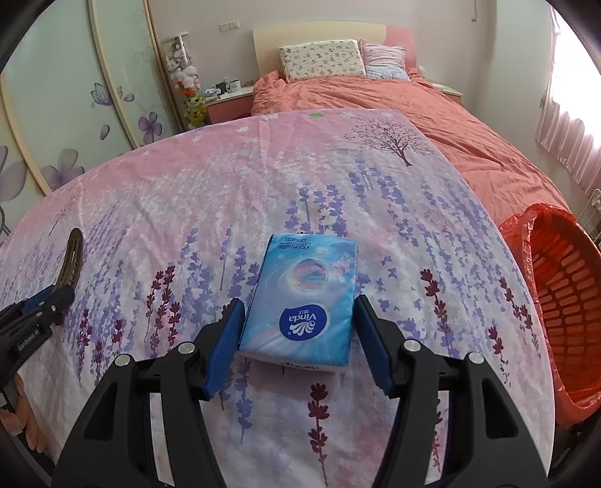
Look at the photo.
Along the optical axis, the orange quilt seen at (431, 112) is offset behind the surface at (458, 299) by 34.6 inches.
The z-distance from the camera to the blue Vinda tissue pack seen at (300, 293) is 4.3 inches.
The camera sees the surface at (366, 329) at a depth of 3.6 inches.
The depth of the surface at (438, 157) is 8.6 inches.
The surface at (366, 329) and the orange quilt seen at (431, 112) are 54.9 inches apart.
